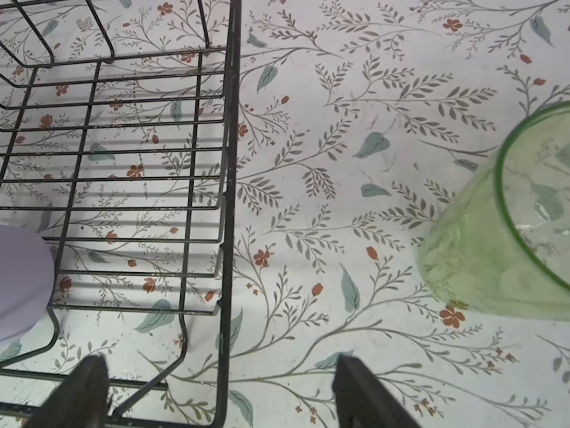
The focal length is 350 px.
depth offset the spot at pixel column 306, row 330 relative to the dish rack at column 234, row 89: 7.9 cm
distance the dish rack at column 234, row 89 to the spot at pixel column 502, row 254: 14.8 cm
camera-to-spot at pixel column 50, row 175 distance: 31.3 cm
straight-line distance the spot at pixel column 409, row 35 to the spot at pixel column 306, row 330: 27.4 cm
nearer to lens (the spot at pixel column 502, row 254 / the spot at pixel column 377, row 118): The spot at pixel column 502, row 254
